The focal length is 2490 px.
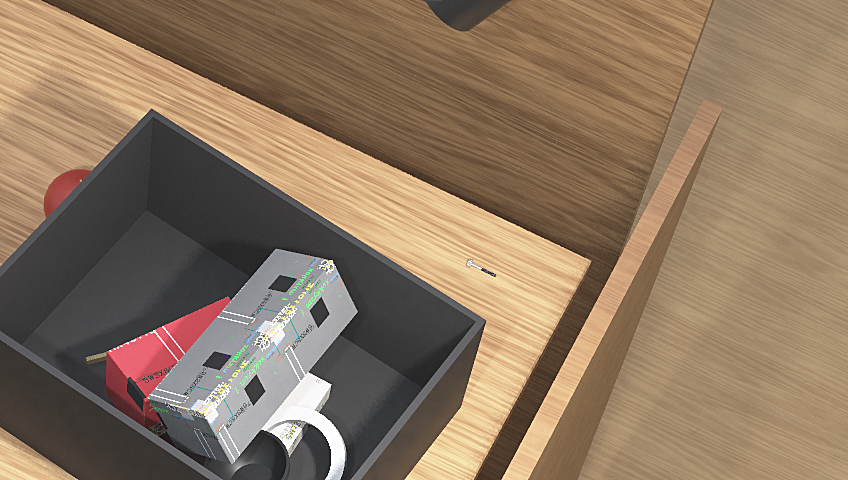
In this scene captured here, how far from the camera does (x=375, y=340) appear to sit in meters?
2.523

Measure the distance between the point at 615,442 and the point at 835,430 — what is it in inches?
12.71

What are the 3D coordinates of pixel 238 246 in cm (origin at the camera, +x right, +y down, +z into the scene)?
(-19.0, 0.7, 255.1)

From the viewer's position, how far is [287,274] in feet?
7.831

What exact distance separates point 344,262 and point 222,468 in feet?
0.770

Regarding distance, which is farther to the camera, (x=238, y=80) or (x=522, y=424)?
(x=522, y=424)

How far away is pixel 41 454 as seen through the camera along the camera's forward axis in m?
2.439

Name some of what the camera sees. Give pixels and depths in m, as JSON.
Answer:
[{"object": "box", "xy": [253, 355], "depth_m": 2.313}]

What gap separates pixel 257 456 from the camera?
2418 mm

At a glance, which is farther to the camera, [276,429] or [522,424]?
[522,424]

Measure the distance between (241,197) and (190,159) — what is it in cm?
6.4

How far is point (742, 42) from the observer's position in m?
3.907

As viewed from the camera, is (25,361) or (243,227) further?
(243,227)

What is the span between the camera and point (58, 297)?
2519 millimetres

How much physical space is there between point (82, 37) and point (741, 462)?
124.1cm

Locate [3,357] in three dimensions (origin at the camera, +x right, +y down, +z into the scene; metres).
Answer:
(-0.394, 0.110, 2.332)

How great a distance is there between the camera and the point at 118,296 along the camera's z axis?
2546mm

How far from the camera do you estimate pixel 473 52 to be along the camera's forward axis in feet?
8.868
